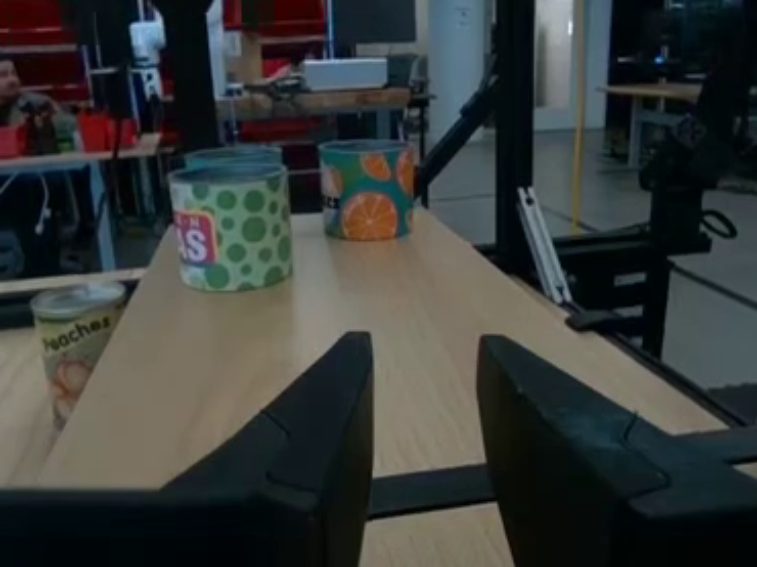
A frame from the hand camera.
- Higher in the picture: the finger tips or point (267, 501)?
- In the picture, the finger tips appear higher than point (267, 501).
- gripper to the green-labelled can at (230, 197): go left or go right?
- Left for the green-labelled can at (230, 197).
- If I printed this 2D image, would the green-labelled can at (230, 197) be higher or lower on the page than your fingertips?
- The green-labelled can at (230, 197) is higher in the 2D image.
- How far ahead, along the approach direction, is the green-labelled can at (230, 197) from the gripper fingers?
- That'd be 229mm.
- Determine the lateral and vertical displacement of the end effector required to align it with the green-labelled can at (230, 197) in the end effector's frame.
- Go 85mm left and 31mm down.
